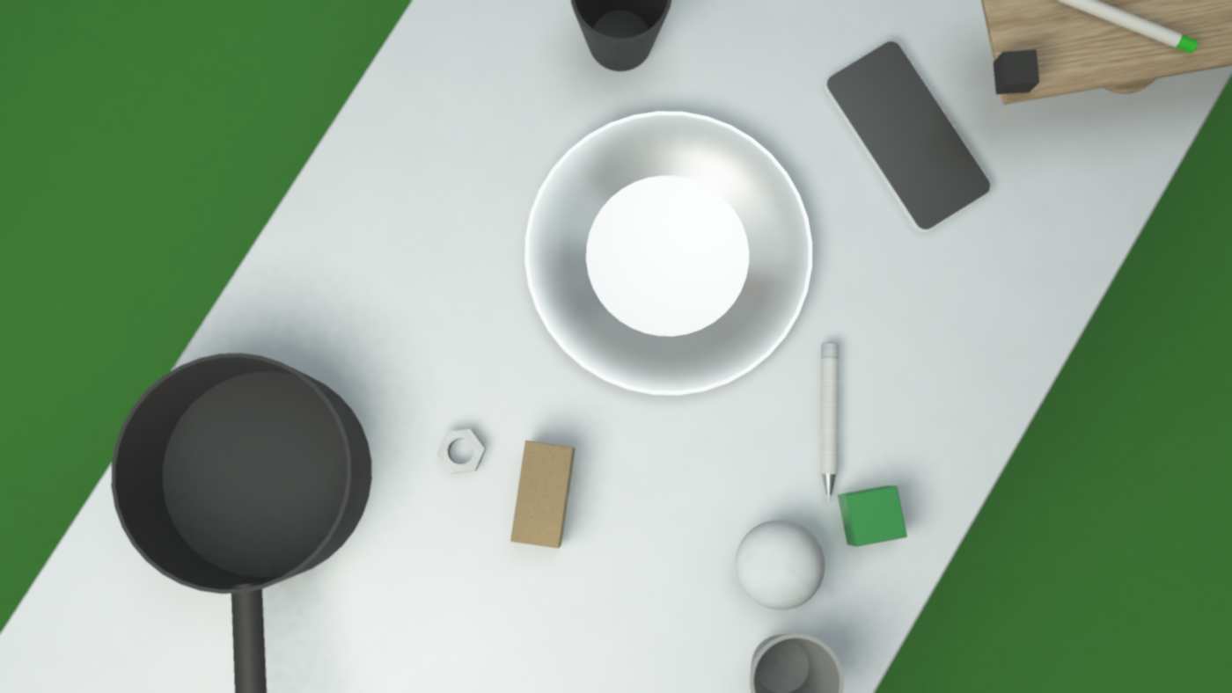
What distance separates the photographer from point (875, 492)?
987mm

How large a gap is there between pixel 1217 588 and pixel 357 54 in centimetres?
132.5

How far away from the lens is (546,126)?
1055 mm

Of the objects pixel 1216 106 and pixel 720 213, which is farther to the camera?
pixel 1216 106

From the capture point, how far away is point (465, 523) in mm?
1022

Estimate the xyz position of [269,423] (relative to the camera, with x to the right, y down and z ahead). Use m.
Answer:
(-0.269, 0.060, 1.026)

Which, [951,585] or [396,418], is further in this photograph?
[951,585]

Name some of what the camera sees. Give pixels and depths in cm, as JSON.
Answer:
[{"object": "pot", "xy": [239, 484], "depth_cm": 102.1}, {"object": "marker", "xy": [829, 415], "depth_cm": 101.8}]

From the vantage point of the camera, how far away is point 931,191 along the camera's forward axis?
1042 millimetres

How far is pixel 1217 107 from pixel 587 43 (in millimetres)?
1111

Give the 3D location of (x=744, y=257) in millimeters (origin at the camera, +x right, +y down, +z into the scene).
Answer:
(102, -71, 1041)

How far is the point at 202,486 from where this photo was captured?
3.349 feet

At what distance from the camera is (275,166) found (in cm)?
175.1

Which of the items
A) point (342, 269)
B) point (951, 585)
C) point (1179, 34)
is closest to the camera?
point (1179, 34)

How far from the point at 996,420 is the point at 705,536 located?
0.806 ft

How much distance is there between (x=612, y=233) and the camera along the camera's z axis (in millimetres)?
1042

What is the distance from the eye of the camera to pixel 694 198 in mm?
1046

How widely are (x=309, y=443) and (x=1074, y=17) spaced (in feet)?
2.15
